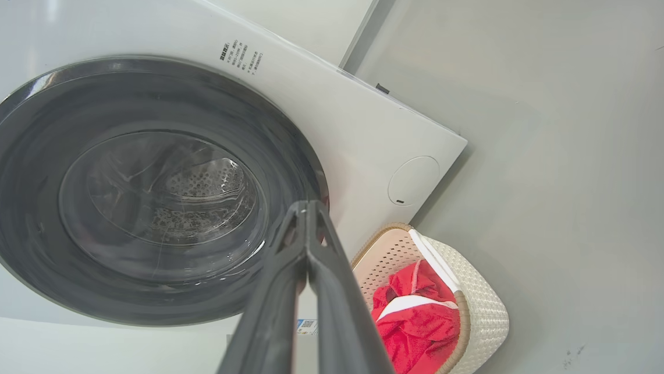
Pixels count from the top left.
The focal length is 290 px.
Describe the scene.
A dark gripper reaches into view in front of a white front-loading washing machine. Next to the machine is a light-coloured basket with red and white fabric in it. The surface around them is plain and grey.
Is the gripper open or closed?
The gripper looks closed, with its tips together.
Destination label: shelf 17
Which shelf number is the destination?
Shelf 17
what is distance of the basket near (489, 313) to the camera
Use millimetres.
403
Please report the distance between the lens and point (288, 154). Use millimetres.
435
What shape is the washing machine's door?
The washing machine's door is round.
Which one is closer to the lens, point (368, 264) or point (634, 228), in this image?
point (634, 228)
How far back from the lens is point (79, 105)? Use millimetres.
328
